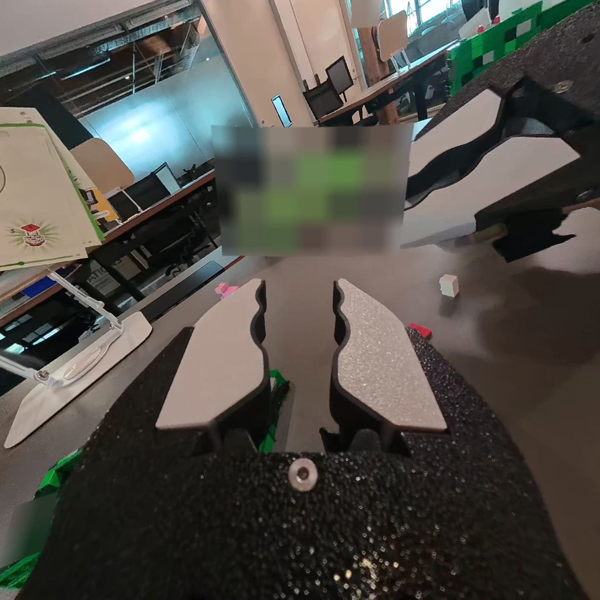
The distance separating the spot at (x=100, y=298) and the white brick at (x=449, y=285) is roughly 2138 mm.
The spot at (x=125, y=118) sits 2952 mm from the camera.
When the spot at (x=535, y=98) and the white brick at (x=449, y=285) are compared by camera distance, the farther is the white brick at (x=449, y=285).
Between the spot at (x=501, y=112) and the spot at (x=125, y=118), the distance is 4090 mm.
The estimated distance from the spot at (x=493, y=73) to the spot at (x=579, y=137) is 65 mm.
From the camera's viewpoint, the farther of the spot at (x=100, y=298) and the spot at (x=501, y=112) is the spot at (x=100, y=298).
